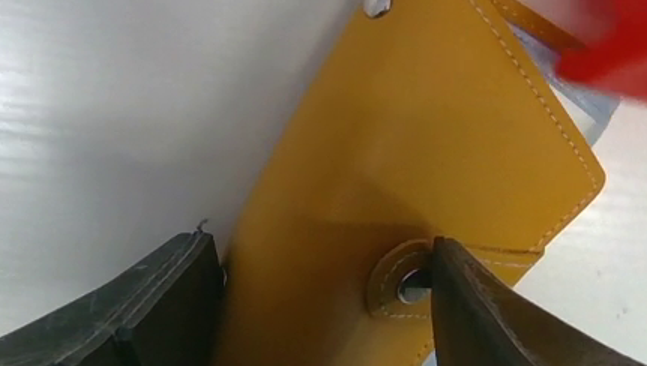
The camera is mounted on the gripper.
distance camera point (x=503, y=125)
13.9 centimetres

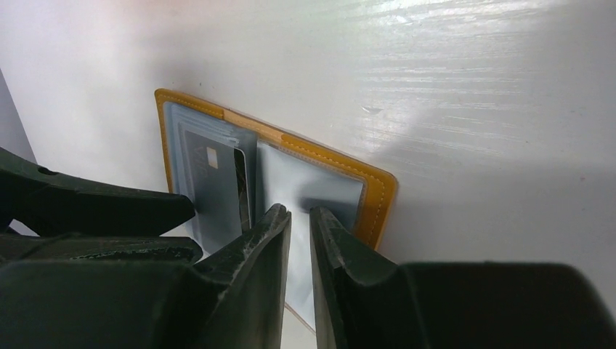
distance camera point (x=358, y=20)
11.4 centimetres

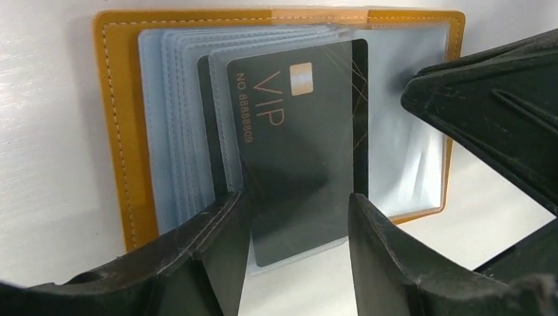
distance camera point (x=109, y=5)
12.6 centimetres

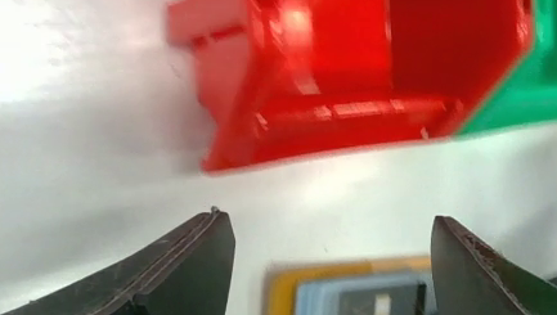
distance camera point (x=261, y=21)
15.7 centimetres

